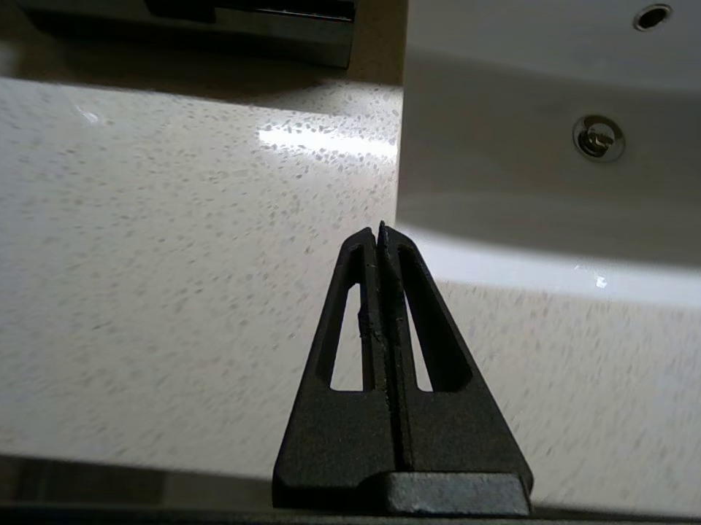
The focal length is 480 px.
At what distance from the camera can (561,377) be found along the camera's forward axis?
304mm

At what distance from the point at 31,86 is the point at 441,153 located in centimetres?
35.1

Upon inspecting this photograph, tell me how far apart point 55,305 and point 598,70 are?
554mm

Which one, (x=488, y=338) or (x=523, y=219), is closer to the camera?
(x=488, y=338)

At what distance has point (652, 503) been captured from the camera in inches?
11.30

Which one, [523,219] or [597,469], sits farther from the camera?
[523,219]

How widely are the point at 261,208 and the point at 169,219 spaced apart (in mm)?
60

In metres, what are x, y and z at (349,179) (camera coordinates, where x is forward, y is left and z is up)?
(0.331, 0.001, 0.057)

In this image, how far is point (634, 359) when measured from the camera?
0.311 metres

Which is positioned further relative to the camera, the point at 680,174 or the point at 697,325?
the point at 680,174

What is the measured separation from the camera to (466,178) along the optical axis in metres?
0.479

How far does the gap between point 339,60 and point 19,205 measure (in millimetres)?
236

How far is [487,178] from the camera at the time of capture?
0.482 metres

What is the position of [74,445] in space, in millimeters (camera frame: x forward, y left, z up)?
(264, 158, -105)

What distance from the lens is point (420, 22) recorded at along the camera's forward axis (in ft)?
1.566

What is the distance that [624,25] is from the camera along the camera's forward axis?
0.471 metres

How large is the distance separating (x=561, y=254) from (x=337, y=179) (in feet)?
0.848

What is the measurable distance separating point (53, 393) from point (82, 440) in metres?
0.033

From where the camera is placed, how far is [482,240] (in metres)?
0.461

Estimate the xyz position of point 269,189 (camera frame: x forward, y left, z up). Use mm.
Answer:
(322, 55, 49)

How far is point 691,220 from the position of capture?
48.9 centimetres
